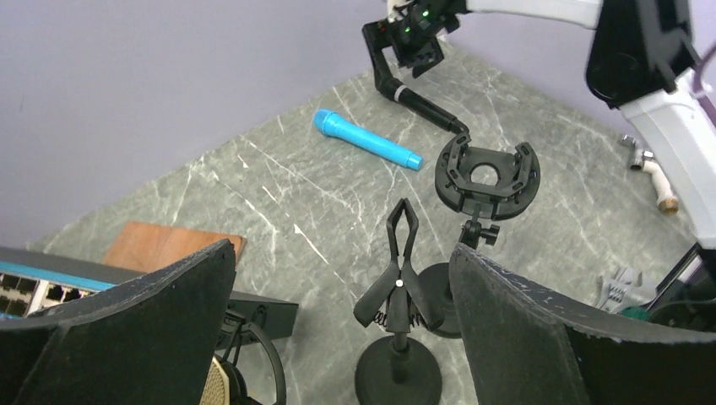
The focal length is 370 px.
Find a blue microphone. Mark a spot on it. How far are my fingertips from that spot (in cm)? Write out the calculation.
Where the fingertips would meet: pixel (342, 247), depth ≈ 14.9 cm
Blue microphone: pixel (334, 126), depth ≈ 70.9 cm
Ahead = object depth − fingertip depth = 70.9 − 14.9 = 56.0 cm
Right of the fingertips ≈ -3.7 cm
Down from the fingertips ≈ -16.9 cm
Total distance = √(ahead² + right² + down²) = √(56.0² + (-3.7)² + (-16.9)²) = 58.6 cm
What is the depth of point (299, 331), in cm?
51.0
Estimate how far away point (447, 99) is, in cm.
79.3
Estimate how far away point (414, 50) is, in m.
0.645
